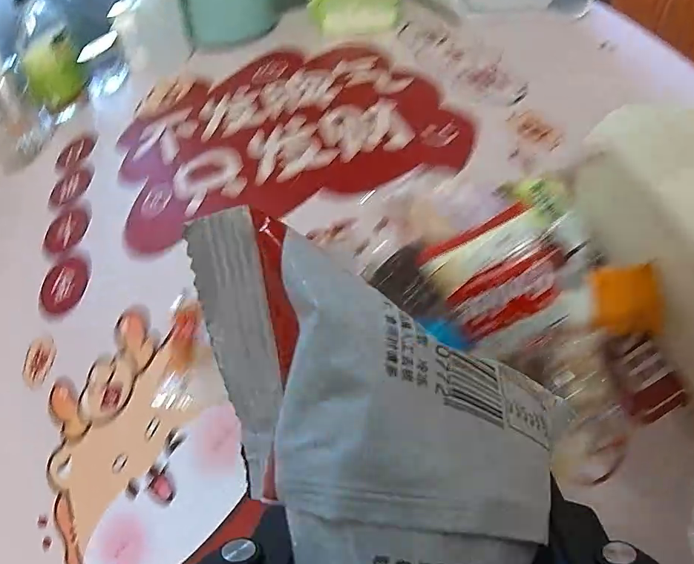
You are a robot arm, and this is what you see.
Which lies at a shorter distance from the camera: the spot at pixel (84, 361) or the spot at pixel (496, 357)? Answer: the spot at pixel (496, 357)
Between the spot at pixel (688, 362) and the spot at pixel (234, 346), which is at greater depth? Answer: the spot at pixel (688, 362)
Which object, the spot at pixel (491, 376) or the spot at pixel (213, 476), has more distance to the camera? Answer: the spot at pixel (213, 476)
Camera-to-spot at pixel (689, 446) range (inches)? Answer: about 8.5 inches
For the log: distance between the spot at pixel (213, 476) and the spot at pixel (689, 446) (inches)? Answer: about 11.7 inches
